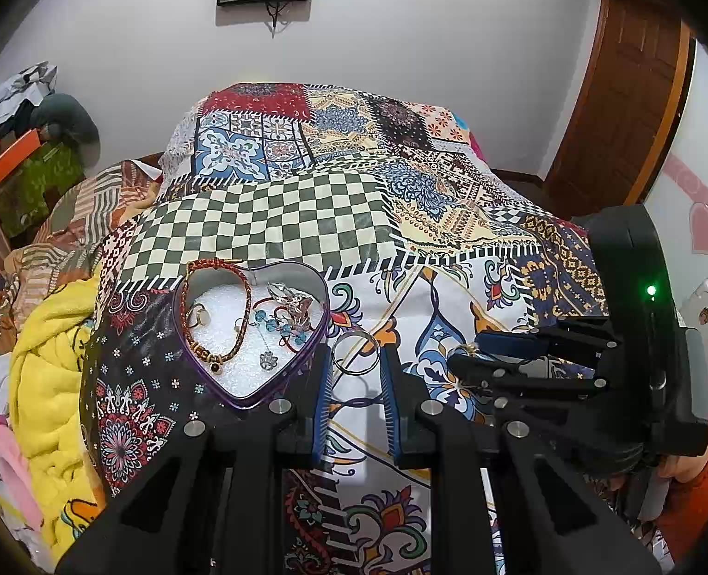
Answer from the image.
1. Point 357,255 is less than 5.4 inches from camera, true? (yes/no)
no
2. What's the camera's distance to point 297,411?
3 inches
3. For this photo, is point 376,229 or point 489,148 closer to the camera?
point 376,229
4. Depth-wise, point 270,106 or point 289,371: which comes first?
point 289,371
